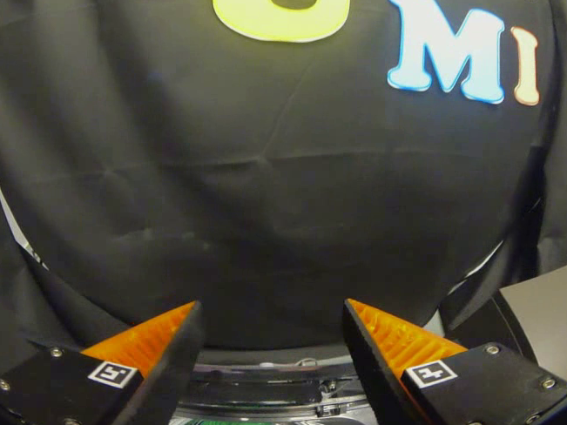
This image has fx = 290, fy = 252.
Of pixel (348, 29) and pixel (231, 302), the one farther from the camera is pixel (231, 302).
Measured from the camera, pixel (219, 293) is 77 cm away.
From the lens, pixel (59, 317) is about 50 cm away.
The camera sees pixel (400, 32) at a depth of 48 cm.
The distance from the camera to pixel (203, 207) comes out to 62 cm.
